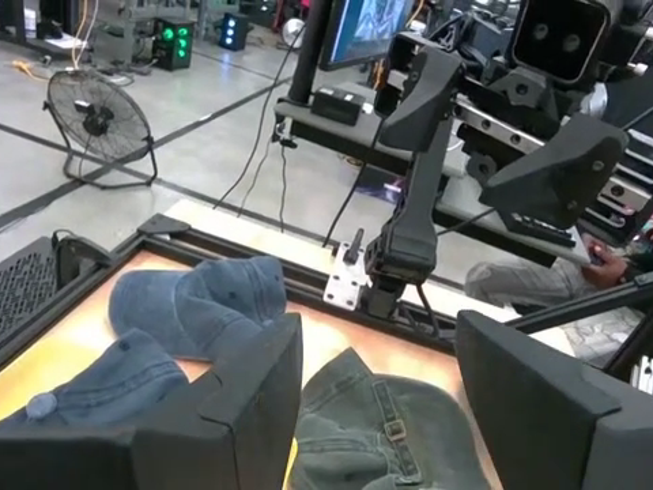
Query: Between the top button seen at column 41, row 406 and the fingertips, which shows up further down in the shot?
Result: the top button seen at column 41, row 406
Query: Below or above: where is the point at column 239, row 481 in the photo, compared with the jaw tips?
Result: below
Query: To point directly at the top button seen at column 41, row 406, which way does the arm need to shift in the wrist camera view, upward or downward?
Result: down
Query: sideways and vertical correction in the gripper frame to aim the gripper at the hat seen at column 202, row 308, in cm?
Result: 16.5 left and 18.3 down
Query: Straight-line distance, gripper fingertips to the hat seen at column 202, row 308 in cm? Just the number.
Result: 43.6
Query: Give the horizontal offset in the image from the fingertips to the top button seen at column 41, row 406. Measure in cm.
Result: 20.5 left
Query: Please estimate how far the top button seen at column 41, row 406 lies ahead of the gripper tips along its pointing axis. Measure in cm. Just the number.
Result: 14.0
